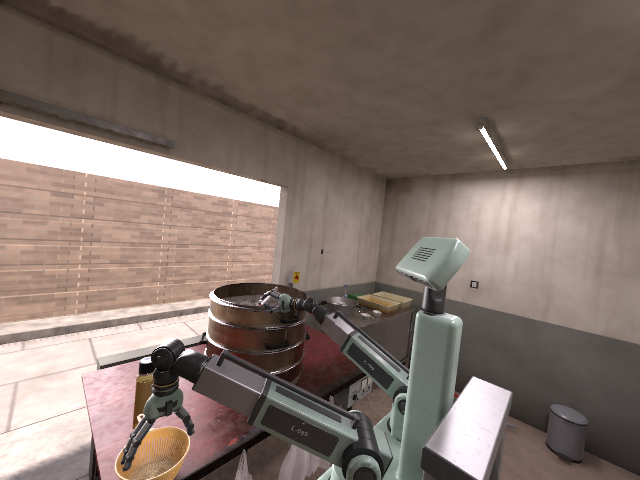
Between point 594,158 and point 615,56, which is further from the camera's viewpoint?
point 594,158

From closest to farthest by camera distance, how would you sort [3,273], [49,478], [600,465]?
[49,478], [600,465], [3,273]

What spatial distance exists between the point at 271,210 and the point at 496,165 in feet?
15.618

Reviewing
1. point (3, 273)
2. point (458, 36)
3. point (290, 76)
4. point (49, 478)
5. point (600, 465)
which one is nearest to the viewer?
point (458, 36)

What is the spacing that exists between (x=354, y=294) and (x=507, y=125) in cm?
241.8

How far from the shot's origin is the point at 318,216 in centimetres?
289.7

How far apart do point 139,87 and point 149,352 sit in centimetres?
177.9

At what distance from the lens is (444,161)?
9.267ft

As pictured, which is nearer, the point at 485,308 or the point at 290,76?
the point at 290,76

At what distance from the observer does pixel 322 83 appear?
1.583 metres

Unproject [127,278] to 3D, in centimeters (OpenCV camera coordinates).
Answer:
(-329.0, 65.8, 434.4)

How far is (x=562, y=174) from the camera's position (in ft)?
8.422

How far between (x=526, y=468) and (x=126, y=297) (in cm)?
559.0

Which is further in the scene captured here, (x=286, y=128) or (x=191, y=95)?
(x=286, y=128)

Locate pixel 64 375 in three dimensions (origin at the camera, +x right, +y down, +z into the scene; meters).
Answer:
(-2.690, 1.427, 2.676)

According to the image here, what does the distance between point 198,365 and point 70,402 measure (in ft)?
9.293

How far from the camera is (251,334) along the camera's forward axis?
1.353 metres

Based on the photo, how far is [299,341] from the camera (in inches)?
60.45

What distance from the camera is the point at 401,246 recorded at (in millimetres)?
3697

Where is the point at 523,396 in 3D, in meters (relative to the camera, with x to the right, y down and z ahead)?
(2.155, 1.657, 2.691)

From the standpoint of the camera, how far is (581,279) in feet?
8.010

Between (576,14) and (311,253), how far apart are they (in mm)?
2408

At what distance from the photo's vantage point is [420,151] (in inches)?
102.00
